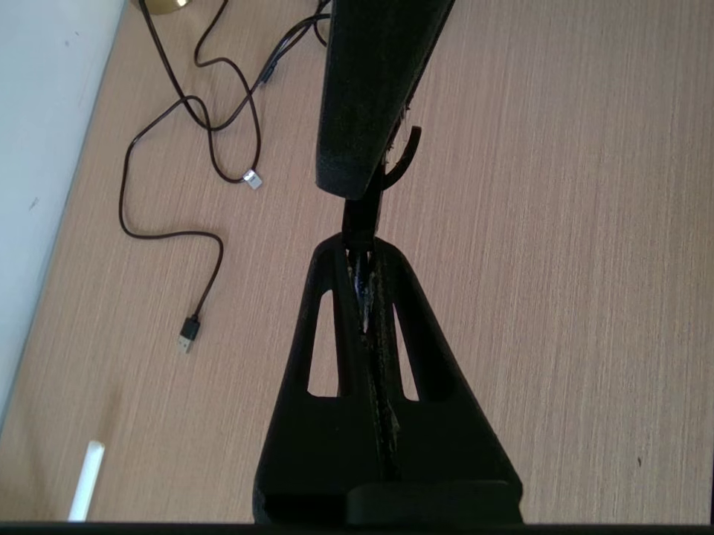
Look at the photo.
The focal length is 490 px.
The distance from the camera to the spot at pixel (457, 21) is 412 millimetres.
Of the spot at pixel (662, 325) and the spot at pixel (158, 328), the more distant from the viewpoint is the spot at pixel (158, 328).
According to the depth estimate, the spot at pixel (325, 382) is 368 millimetres from the camera.
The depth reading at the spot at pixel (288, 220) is 415 millimetres.
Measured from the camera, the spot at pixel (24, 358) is 459 millimetres away.
